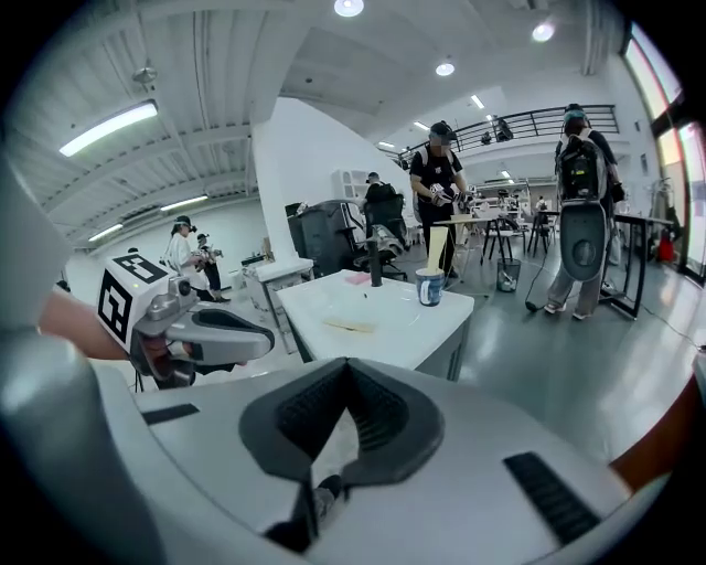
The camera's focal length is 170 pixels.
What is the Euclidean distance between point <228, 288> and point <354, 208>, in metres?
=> approximately 4.572 metres
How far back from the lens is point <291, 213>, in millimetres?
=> approximately 2056 millimetres
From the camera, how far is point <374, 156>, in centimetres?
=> approximately 343.7 centimetres
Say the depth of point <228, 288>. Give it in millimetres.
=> approximately 4338 millimetres
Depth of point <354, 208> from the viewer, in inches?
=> approximately 76.0 inches
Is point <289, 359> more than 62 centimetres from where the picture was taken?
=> yes
